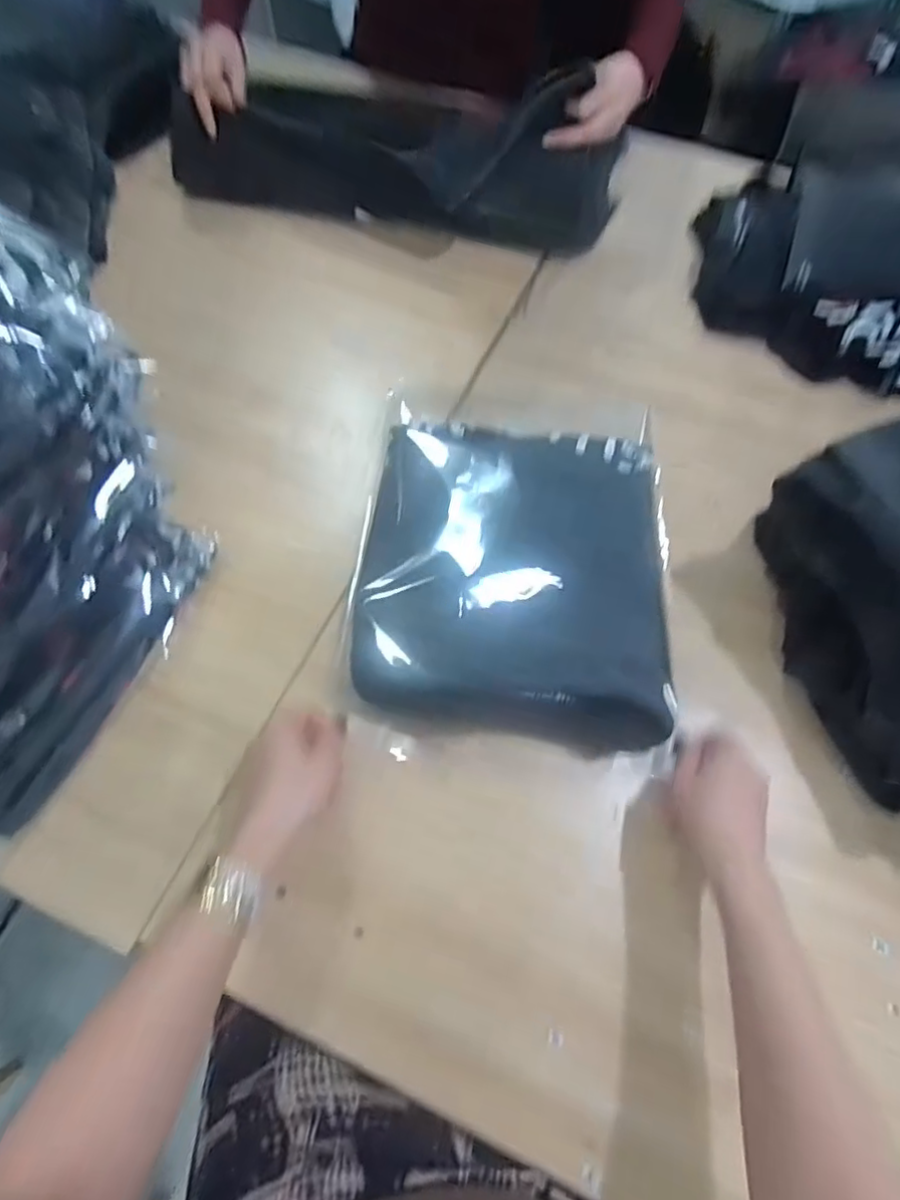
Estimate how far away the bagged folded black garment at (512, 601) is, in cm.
59.7
